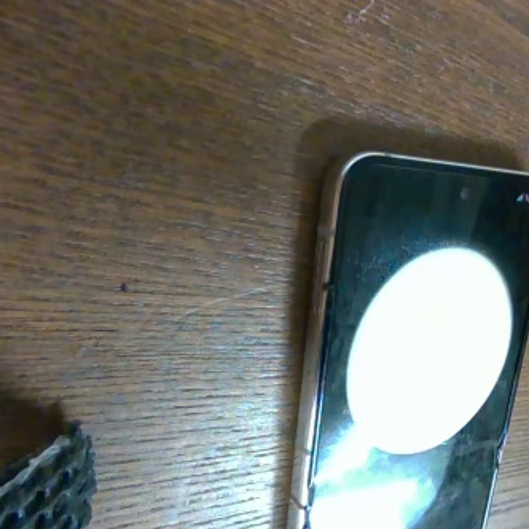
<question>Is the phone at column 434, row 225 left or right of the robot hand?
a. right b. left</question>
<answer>a</answer>
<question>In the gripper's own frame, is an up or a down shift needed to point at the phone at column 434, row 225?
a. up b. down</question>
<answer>a</answer>
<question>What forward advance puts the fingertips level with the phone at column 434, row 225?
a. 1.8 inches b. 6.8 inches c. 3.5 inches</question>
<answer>a</answer>
